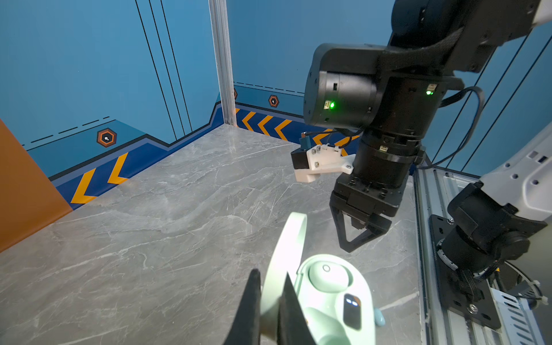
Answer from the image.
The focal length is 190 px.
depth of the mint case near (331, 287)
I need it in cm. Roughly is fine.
Maybe 10 cm.
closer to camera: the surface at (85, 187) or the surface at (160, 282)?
That's the surface at (160, 282).
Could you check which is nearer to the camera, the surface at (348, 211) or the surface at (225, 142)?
The surface at (348, 211), it seems.
